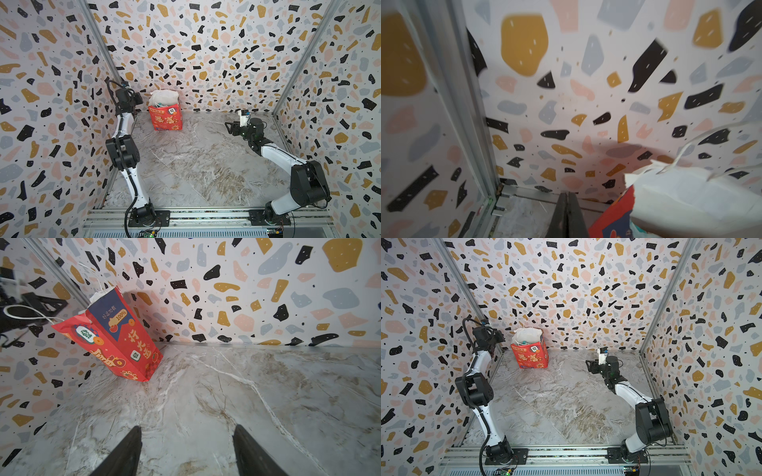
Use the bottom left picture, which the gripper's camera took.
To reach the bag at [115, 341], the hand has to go left.
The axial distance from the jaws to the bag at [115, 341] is 274 mm.
